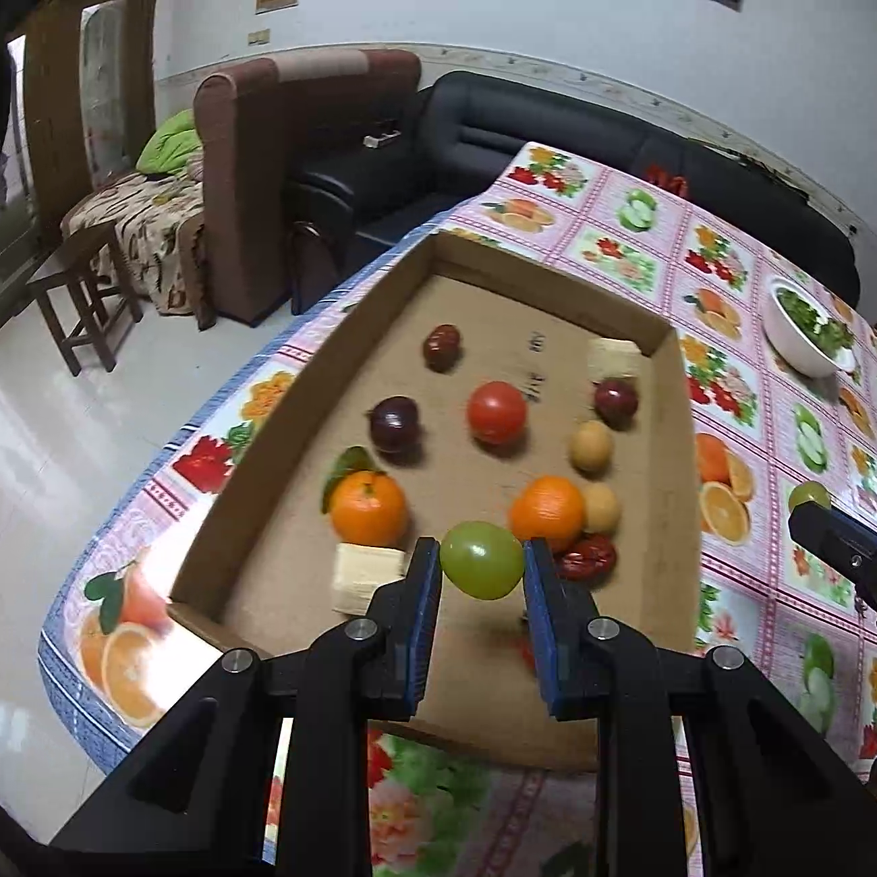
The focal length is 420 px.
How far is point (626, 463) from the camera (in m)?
0.241
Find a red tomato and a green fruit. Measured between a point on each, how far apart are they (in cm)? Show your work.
Red tomato: at (497, 411), depth ≈ 20.7 cm
Green fruit: at (481, 560), depth ≈ 11.4 cm
Gap in the image plane ≈ 4.9 cm
Depth gap = 20.7 − 11.4 = 9.3 cm
Straight-line distance = √(gap in the image plane² + depth gap²) = √(4.9² + 9.3²) = 10.5 cm
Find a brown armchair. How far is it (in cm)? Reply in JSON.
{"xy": [265, 168], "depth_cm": 90.5}
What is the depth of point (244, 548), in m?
0.161
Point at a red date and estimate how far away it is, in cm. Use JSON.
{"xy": [588, 558], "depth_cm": 18.0}
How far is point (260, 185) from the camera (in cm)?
93.0
